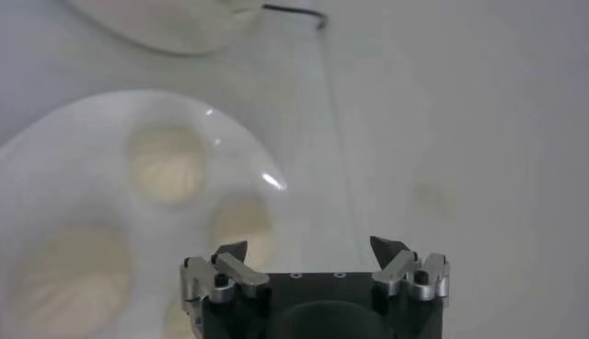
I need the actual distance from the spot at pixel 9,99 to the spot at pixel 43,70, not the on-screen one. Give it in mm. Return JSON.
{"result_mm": 39}
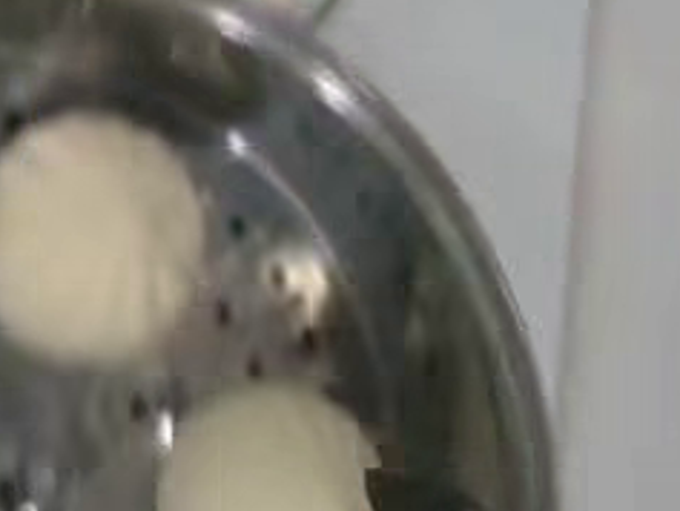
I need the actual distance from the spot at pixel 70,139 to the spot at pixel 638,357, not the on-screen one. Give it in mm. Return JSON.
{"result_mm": 368}
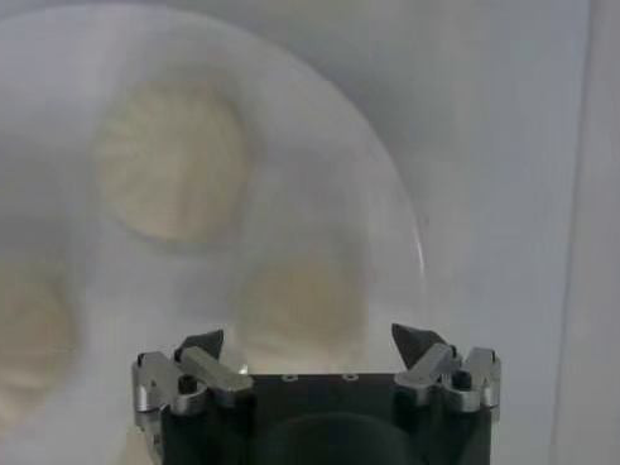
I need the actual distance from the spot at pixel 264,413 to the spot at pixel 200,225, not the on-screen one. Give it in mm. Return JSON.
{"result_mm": 121}
